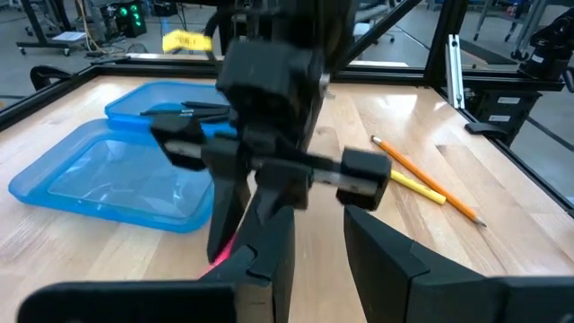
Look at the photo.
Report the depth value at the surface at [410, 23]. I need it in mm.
Roughly 3579 mm.
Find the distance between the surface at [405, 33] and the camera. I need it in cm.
Its depth is about 360.3 cm.
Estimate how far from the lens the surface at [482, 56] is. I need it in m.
Roughly 3.315 m.
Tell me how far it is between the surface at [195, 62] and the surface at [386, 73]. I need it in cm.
Around 41.6 cm, point to point.
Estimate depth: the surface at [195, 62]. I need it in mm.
640 mm, roughly.
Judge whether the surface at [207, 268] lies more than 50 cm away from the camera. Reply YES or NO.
NO
